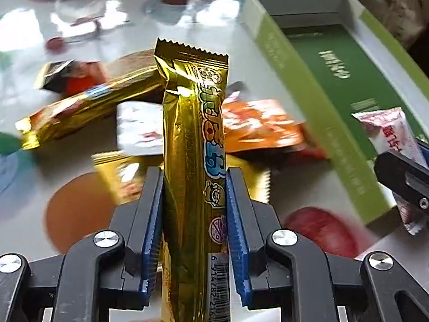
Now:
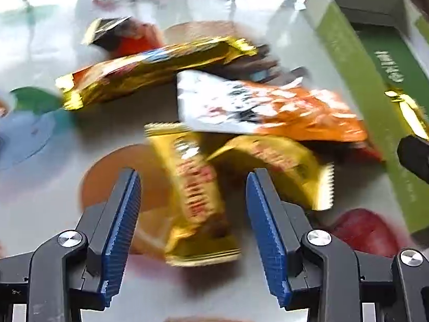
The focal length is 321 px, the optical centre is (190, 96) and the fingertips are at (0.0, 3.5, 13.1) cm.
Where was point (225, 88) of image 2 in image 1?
[158, 113]
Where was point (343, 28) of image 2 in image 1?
[277, 36]
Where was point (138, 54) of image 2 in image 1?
[83, 92]
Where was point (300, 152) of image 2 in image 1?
[235, 163]
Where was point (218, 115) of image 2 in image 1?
[153, 140]
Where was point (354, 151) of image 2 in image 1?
[293, 154]
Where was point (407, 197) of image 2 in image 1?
[356, 190]
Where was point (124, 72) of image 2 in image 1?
[71, 111]
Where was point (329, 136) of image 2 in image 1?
[264, 144]
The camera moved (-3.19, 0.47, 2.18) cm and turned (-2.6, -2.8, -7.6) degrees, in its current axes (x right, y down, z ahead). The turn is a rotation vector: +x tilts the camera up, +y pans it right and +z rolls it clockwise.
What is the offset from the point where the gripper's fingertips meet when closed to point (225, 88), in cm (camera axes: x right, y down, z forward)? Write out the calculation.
Same point in image 1: (158, 113)
Lens distortion: small
Corrected for the turn = (158, 113) rotated by (2.6, 2.8, 7.6) degrees = (173, 95)
Disparity in x = 173 - 225 = -52 px
Pixels from centre = 173 - 190 = -17 px
Depth = (focal length · move right - pixels from centre · move ahead) / disparity = (321 · (-3.19) - (-17) · 2.18) / (-52) = (-1023.99 - (-37.06)) / (-52) = -986.93 / (-52) = 19.0 cm
Right of the camera = (x - centre x) · depth / focal length = (225 - 190) · 19.0 / 321 = 2.1 cm
Down from the camera = (y - centre y) · depth / focal length = (88 - 96) · 19.0 / 321 = -0.5 cm
From the fingertips = (right, down, depth) - fingertips = (2.1, -0.5, 19.0) - (0.0, 3.5, 13.1) = (2.1, -4.0, 5.9) cm
Would closing now pinch that exact spot? no
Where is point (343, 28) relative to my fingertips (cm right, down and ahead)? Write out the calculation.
Same point in image 1: (277, 36)
Lens distortion: too large to triangulate
Depth ≈ 25.0 cm
Right of the camera ≈ 13.2 cm
Down from the camera ≈ -5.8 cm
From the fingertips = (right, down, depth) - fingertips = (13.2, -5.8, 25.0) - (0.0, 3.5, 13.1) = (13.2, -9.3, 11.9) cm
Would closing now pinch that exact spot? no
